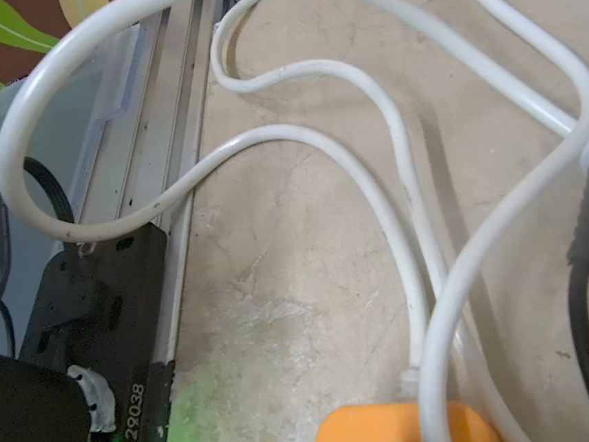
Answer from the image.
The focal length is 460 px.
Q: Distance from the spot at pixel (419, 254) to the spot at pixel (505, 27)?
[1] 0.205 metres
[2] 0.113 metres
A: [2]
Q: Distance from the spot at pixel (103, 293) to the spot at pixel (561, 403)?
[1] 0.075 metres
[2] 0.121 metres
[3] 0.196 metres
[4] 0.046 metres
A: [3]
Q: Distance from the spot at pixel (497, 355) to the spot at pixel (278, 367)?
[1] 0.083 metres
[2] 0.116 metres
[3] 0.164 metres
A: [1]
Q: which is deeper the spot at pixel (505, 27) or the spot at pixel (561, 403)
[1] the spot at pixel (505, 27)
[2] the spot at pixel (561, 403)
A: [1]
Q: Depth estimate for the spot at pixel (278, 367), please.
[1] 0.023 metres
[2] 0.046 metres
[3] 0.091 metres
[4] 0.182 metres
A: [4]
